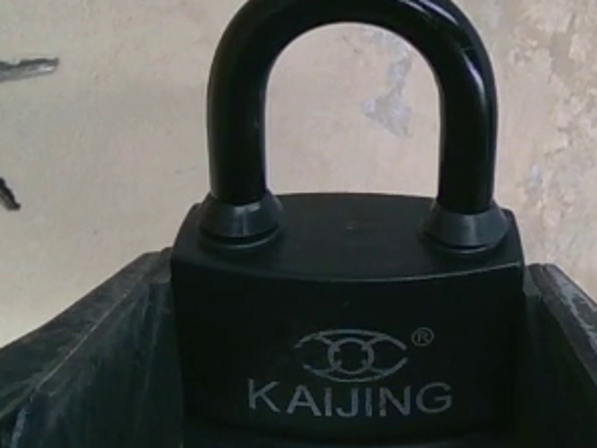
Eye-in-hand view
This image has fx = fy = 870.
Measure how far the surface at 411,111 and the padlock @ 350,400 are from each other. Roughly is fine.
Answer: about 32 centimeters
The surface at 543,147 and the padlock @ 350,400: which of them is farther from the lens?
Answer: the surface at 543,147
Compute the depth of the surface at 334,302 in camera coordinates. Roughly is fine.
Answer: about 12 centimeters
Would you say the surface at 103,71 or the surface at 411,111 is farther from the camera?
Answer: the surface at 411,111
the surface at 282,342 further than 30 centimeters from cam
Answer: no
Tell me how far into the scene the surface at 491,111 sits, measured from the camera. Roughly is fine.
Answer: about 12 centimeters
